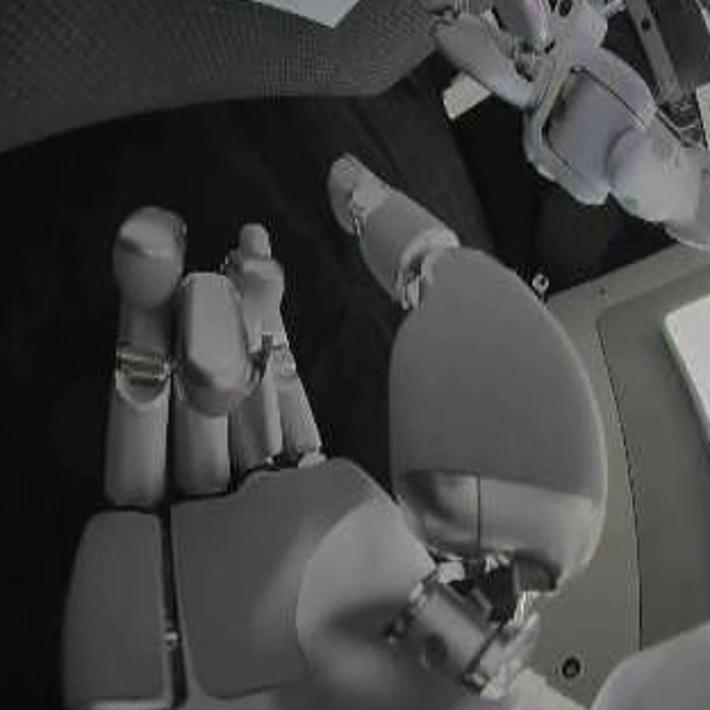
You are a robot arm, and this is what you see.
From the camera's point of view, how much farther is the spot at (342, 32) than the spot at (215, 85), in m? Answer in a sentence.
In this image, the spot at (342, 32) is behind the spot at (215, 85) by roughly 0.05 meters.
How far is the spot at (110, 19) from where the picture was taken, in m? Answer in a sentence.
The z-distance from the camera to the spot at (110, 19) is 0.11 meters.
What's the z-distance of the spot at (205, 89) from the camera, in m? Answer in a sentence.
In camera coordinates, the spot at (205, 89) has a depth of 0.26 meters.
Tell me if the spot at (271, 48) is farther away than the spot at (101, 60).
yep
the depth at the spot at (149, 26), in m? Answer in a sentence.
The spot at (149, 26) has a depth from the camera of 0.14 meters.
